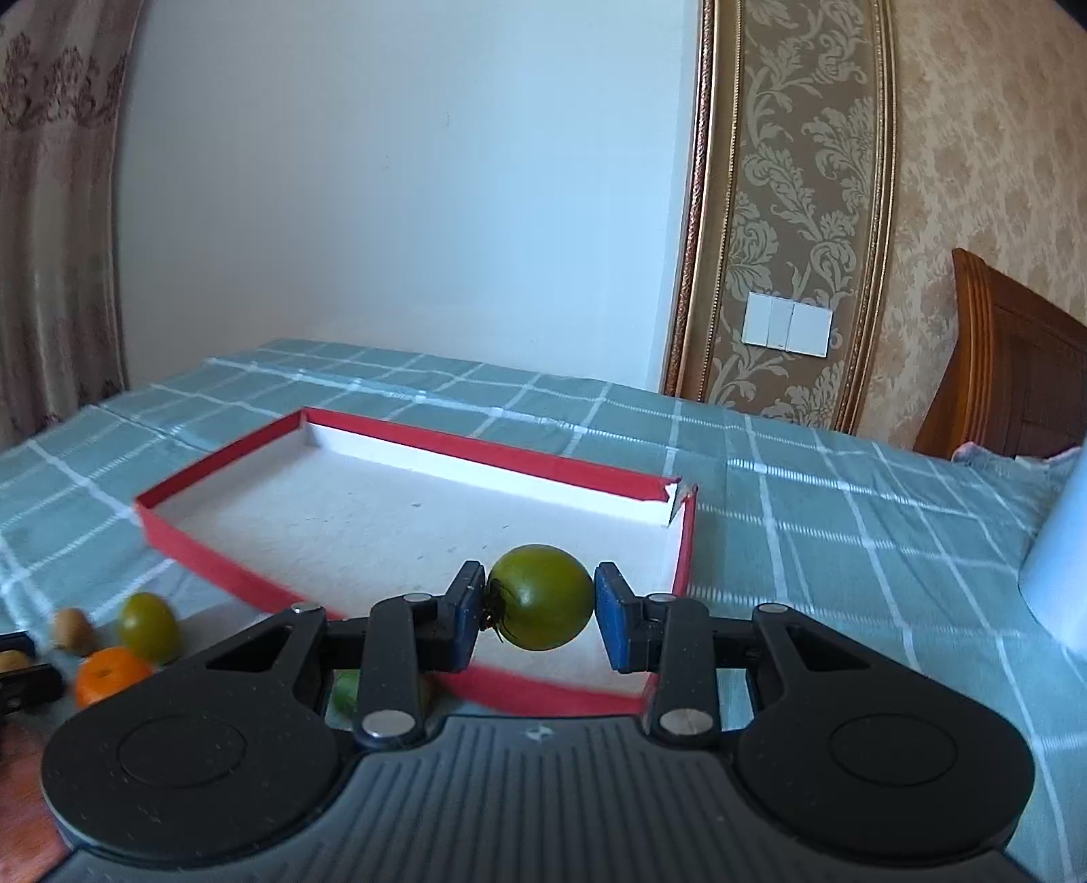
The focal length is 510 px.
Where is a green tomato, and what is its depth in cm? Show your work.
Pixel: (541, 596)
Edge pixels: (540, 545), (540, 650)
Size in pixels = 650 − 545 = 105 px
Real size ≈ 2.9 cm
Depth = focal length × real size / size in pixels = 510 × 2.9 / 105 = 14.1 cm
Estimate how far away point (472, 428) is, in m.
0.49
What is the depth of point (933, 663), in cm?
22.2
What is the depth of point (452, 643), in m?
0.09
